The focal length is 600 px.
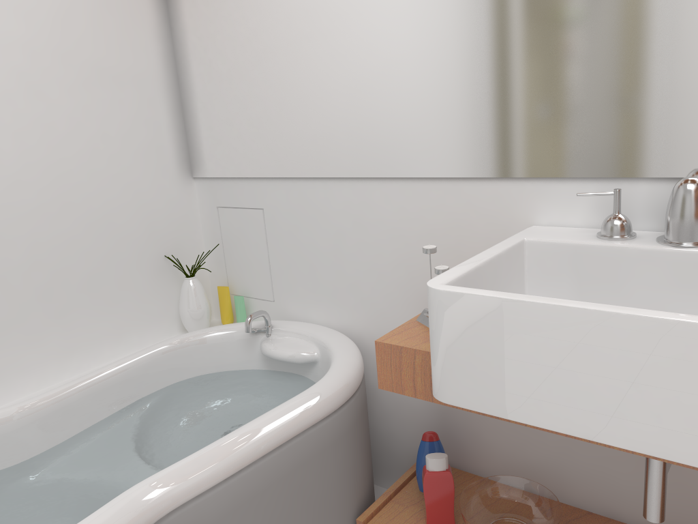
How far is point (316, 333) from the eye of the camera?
190 cm

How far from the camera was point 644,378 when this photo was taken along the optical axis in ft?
2.86

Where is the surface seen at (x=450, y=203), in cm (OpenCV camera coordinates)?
(27, -16, 161)

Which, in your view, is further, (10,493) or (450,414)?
(450,414)

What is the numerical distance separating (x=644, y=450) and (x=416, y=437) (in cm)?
105

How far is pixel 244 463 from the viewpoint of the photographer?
51.2 inches

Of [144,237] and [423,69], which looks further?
[144,237]

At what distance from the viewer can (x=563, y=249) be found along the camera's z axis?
1315mm

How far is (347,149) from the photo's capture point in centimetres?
176

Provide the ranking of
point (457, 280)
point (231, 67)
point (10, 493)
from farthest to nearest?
point (231, 67), point (10, 493), point (457, 280)

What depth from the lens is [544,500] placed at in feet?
5.10

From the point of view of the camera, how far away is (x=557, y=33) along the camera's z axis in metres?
1.34

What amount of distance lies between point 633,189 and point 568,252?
0.68 feet

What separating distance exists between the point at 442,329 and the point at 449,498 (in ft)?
2.26

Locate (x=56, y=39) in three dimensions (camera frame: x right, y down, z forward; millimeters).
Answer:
(-868, -658, 1793)

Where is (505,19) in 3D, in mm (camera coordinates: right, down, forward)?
(362, -561, 1399)

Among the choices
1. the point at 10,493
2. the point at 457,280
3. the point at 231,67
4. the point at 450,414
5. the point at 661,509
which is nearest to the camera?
the point at 457,280

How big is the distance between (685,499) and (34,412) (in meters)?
1.63

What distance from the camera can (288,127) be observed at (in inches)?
74.1

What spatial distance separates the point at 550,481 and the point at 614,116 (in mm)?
966

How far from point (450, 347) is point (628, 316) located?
307mm

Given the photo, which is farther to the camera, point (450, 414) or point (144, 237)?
point (144, 237)

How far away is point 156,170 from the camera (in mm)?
2102
